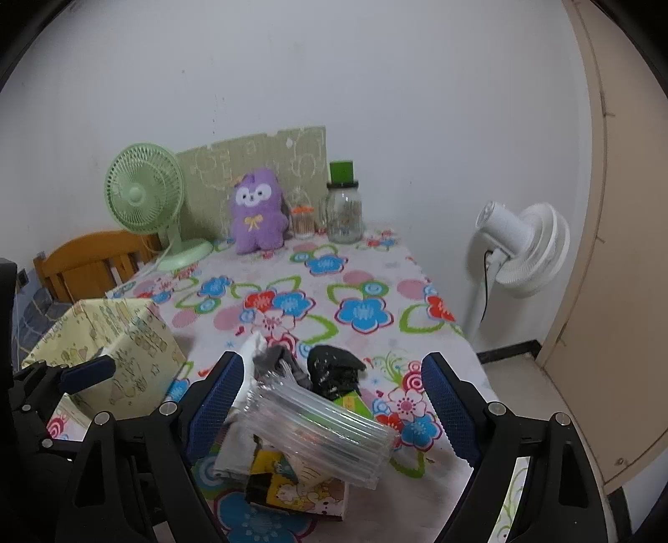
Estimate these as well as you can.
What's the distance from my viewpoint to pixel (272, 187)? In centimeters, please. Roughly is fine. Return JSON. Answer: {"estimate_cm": 59}
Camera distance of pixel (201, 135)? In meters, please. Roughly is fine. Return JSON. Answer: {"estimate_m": 0.55}
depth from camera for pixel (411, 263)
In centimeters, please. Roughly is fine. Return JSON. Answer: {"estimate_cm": 48}
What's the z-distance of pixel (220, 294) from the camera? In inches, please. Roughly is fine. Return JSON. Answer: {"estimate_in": 17}
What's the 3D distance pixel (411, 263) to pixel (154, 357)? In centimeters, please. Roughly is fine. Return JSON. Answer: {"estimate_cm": 45}
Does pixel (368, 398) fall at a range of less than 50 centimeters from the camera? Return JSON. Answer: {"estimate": true}
